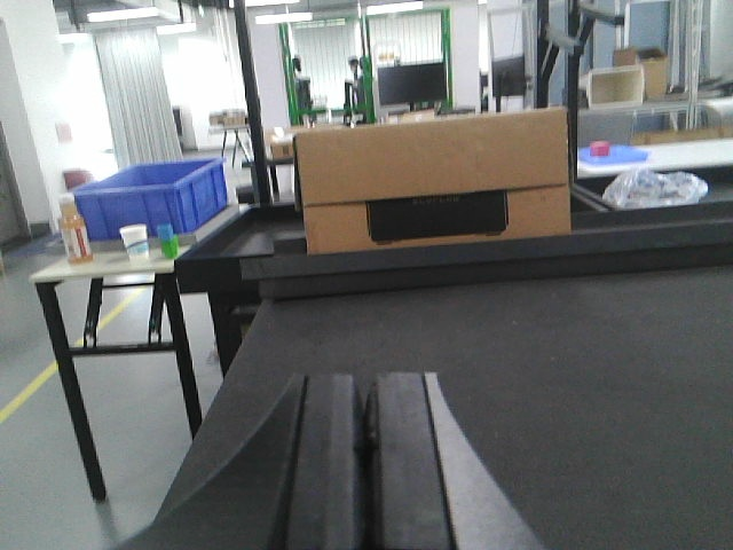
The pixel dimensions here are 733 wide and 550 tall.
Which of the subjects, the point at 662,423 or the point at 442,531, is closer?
the point at 442,531

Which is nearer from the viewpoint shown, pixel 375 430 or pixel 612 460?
pixel 375 430

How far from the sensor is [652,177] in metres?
1.702

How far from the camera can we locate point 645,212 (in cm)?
118.7

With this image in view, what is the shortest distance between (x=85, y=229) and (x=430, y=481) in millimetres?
1577

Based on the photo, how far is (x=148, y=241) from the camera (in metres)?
1.531

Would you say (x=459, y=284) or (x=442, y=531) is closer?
(x=442, y=531)

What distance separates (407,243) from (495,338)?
261 mm

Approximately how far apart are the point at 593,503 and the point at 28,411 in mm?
2233

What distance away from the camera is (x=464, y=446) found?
0.287 feet

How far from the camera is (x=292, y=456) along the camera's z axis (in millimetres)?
83

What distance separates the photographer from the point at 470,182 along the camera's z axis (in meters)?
0.959

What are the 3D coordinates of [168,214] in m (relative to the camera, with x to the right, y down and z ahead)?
(-0.500, -0.094, 1.547)

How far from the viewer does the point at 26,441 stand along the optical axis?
196.4 cm

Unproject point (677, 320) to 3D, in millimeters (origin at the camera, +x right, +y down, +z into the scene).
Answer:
(448, 98, 788)

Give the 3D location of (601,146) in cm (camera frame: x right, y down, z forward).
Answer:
(99.7, -41.4, 228.2)

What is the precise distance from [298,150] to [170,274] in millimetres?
640

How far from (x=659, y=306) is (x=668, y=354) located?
14.9 cm

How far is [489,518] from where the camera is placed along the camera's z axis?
7.2 centimetres

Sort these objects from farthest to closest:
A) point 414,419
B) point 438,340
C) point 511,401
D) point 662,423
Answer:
point 438,340, point 511,401, point 662,423, point 414,419

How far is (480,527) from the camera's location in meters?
0.071

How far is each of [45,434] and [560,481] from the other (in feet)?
6.547

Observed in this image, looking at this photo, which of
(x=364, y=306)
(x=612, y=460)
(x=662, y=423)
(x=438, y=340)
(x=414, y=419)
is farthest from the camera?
(x=364, y=306)
